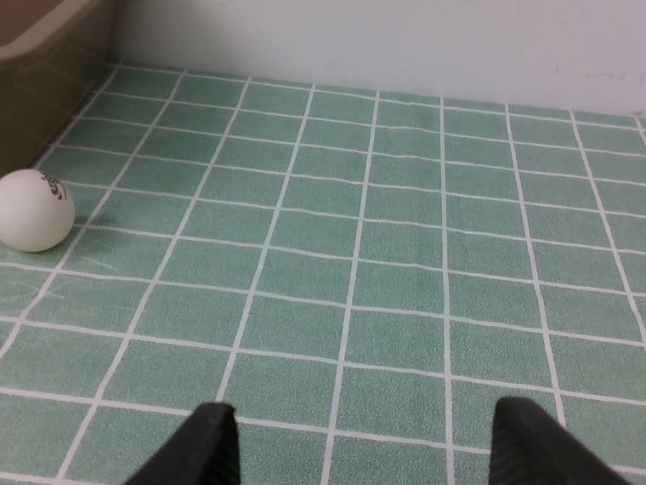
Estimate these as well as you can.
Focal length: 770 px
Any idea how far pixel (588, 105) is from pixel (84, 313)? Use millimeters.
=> 408mm.
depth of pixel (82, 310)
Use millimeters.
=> 360mm.
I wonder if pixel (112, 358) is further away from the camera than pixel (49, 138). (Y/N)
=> N.
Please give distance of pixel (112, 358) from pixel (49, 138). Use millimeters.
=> 196mm.
